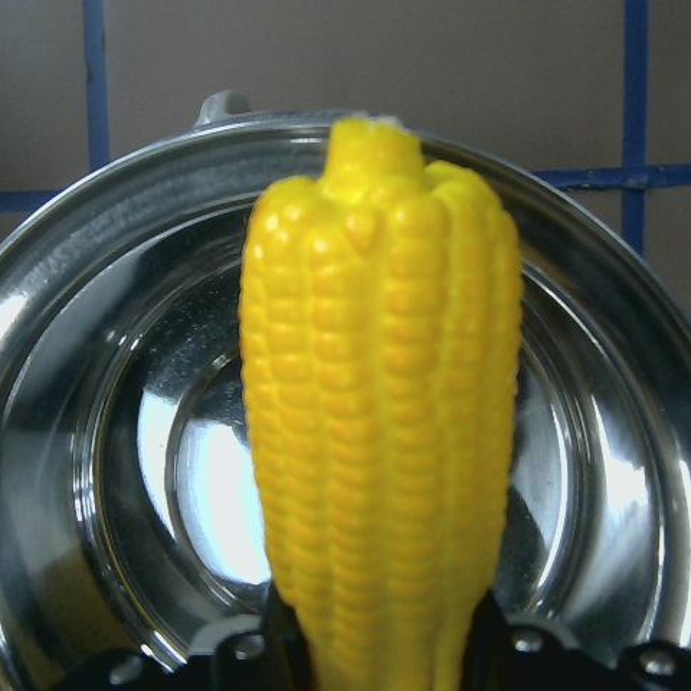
Estimate the straight-line distance from the gripper tips to the corn at (382,281). Measure in meters.

0.086

